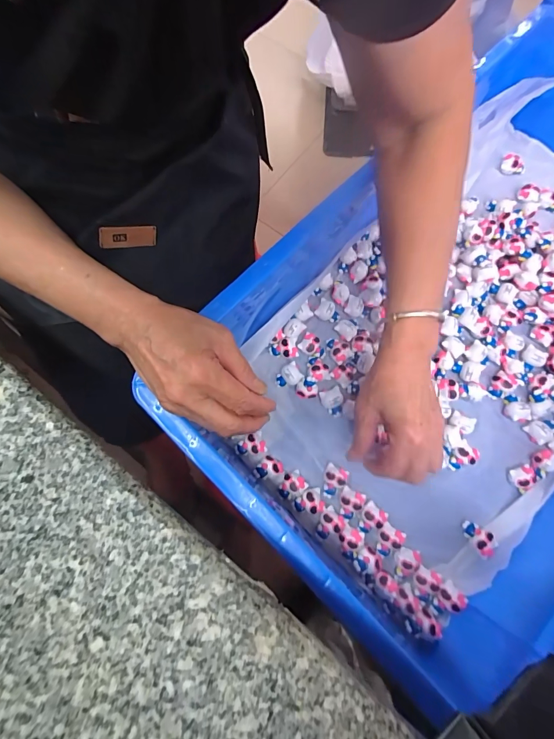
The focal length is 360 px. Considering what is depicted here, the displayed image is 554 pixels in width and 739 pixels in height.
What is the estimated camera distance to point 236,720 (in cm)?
16.8

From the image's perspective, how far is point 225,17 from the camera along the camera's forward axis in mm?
190

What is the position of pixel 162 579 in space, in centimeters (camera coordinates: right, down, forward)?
(-5.6, 10.0, 17.7)

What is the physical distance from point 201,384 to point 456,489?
13.49 inches

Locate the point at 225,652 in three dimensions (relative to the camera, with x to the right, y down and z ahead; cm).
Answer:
(-2.5, 12.9, 17.3)

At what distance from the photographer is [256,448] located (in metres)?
0.415

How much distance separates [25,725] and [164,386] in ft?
0.573

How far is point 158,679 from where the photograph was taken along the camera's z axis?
0.554ft

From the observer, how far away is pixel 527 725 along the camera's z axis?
158 millimetres

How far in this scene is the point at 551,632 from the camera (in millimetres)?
313

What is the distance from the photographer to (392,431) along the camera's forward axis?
1.079 feet

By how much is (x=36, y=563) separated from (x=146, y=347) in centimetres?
14.3

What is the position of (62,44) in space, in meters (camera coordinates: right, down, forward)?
(-0.106, -0.161, 0.161)

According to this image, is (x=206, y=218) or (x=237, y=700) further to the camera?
(x=206, y=218)

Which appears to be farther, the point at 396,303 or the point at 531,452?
the point at 531,452

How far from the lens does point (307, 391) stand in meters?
0.432

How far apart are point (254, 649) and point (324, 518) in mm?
241

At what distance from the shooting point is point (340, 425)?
44.6cm

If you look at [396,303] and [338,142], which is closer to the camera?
[396,303]

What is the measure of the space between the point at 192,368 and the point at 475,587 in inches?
14.74

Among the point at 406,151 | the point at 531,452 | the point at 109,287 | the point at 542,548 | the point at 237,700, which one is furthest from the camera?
the point at 531,452

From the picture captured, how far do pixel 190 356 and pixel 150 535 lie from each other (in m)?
0.115

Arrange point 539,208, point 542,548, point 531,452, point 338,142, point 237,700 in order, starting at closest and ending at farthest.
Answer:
point 237,700 → point 542,548 → point 531,452 → point 539,208 → point 338,142
